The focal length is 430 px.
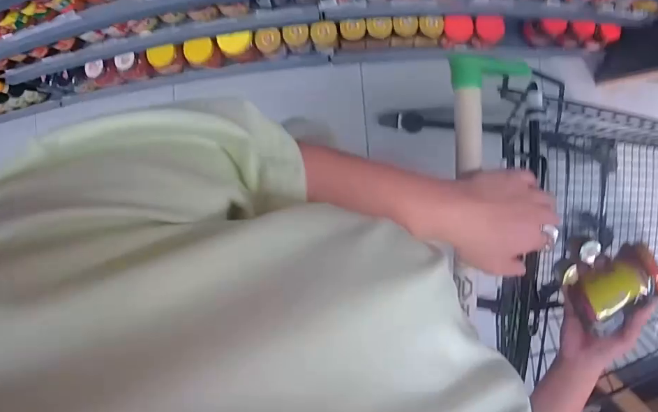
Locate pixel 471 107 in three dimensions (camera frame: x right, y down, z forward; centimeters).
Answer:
(13.4, -9.1, 38.2)

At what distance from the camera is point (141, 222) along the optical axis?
13.8 centimetres

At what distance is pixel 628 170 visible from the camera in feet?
2.757

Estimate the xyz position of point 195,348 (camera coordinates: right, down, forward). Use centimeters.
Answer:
(-3.8, 4.1, 11.4)

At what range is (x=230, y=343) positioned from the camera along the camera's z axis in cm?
12.5

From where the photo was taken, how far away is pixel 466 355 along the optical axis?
22.5 centimetres

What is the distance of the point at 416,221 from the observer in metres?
0.342

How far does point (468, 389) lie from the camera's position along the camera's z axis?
21.0 cm

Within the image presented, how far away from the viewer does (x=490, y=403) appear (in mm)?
214

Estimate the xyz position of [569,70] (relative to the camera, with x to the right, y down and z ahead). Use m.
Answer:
(0.801, -0.442, 1.217)

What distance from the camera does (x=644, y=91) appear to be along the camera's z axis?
1.180m

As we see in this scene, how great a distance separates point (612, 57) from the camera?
3.708 feet
